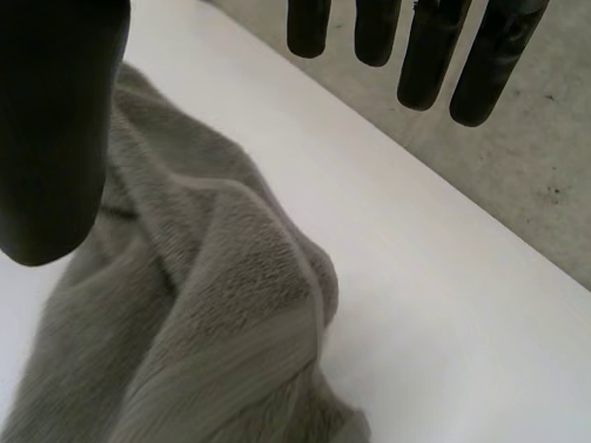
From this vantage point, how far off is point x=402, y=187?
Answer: 23.6 in
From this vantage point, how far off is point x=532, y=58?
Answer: 22.3 in
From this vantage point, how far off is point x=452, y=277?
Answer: 19.3 in
